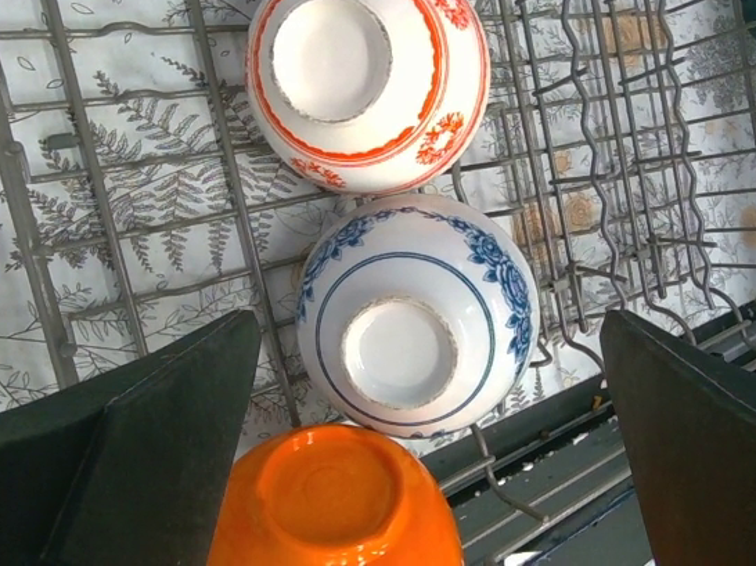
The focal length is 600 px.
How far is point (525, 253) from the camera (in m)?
0.385
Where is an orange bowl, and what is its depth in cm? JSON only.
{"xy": [334, 500], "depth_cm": 21.4}
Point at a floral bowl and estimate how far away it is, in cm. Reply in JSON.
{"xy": [416, 320], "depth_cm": 23.5}
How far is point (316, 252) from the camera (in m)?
0.271
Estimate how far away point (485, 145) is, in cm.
36.9
